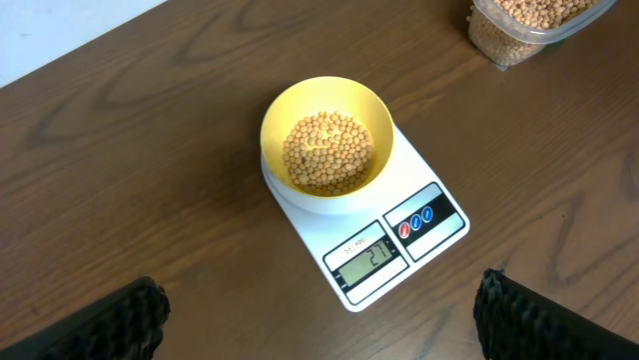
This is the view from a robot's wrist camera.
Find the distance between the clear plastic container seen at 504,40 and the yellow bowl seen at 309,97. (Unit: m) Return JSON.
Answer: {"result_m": 0.239}
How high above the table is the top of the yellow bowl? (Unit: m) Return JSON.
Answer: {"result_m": 0.082}
